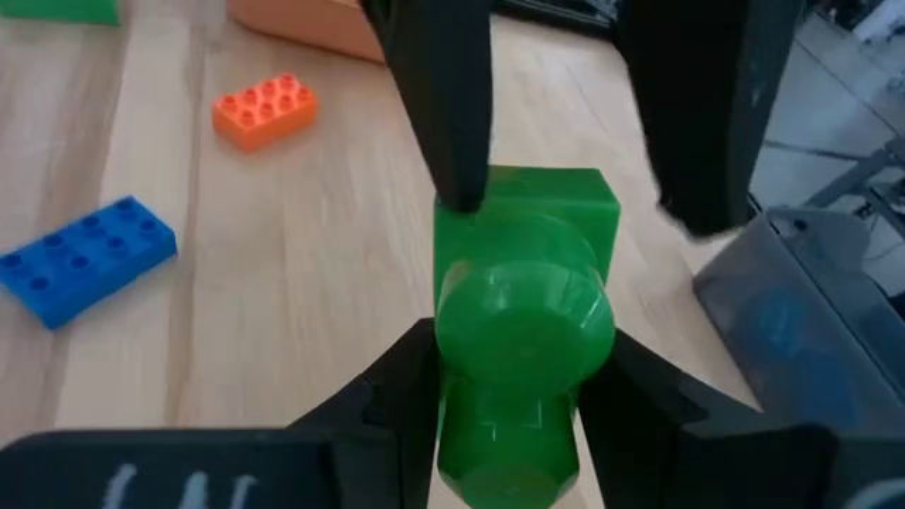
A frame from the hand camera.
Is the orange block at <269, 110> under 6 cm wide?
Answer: yes
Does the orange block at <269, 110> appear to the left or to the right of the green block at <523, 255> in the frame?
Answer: left
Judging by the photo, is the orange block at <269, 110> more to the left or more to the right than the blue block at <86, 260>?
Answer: right
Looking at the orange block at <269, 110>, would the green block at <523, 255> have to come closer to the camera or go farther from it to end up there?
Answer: farther
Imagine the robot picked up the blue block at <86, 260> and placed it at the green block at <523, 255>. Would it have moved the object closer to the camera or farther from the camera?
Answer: closer
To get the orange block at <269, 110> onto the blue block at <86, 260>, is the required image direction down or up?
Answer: down
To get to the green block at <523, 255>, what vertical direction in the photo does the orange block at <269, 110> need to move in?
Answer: down
